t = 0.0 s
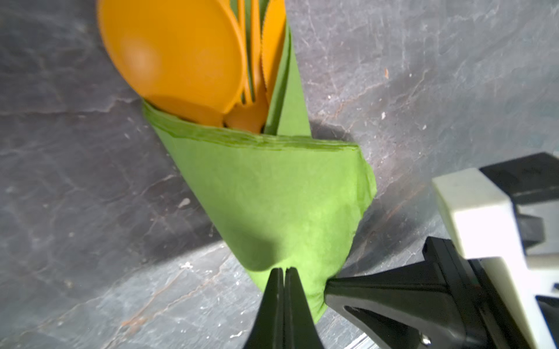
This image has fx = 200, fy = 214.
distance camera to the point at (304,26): 9 centimetres
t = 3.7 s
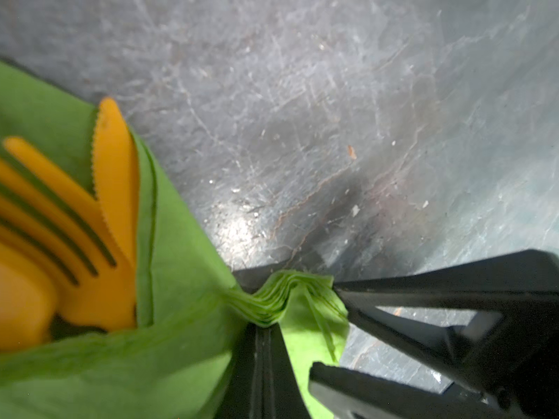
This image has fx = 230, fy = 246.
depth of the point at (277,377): 7 centimetres
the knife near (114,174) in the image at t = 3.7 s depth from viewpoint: 5 centimetres
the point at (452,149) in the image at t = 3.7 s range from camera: 13 centimetres
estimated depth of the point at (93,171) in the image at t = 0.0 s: 8 centimetres
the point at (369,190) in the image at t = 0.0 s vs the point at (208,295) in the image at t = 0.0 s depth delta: 3 centimetres
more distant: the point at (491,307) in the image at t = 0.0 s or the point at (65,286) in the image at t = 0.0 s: The point at (491,307) in the image at t = 0.0 s
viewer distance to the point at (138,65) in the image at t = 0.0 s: 7 centimetres
